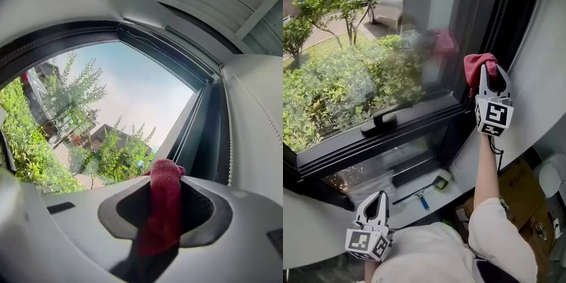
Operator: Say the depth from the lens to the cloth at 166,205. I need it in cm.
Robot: About 7.8 centimetres.
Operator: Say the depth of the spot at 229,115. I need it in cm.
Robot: About 15.9 centimetres.
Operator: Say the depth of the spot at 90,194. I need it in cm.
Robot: About 6.7 centimetres.
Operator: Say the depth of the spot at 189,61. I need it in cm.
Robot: About 32.2 centimetres.
